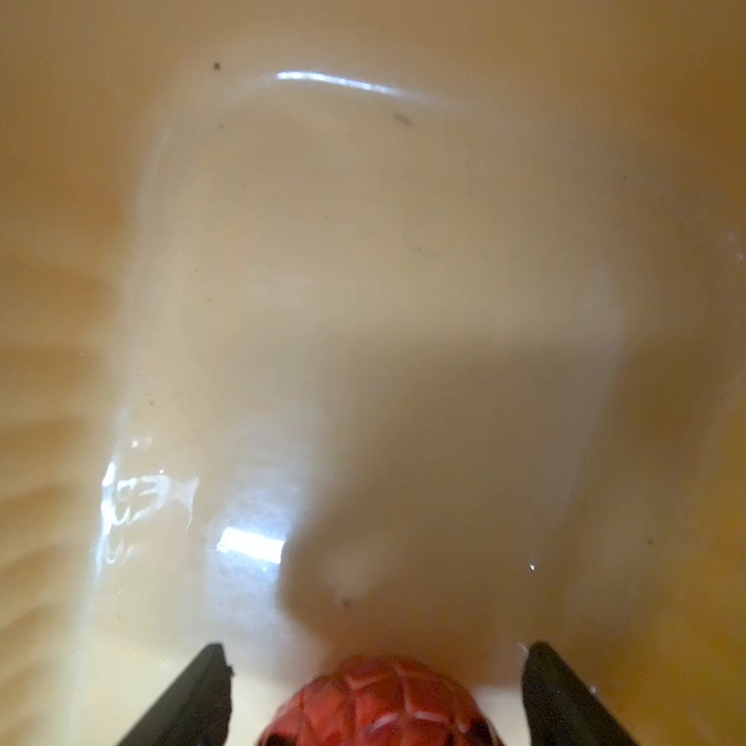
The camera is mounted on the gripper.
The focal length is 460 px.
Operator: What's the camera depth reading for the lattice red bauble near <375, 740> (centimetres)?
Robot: 8.5
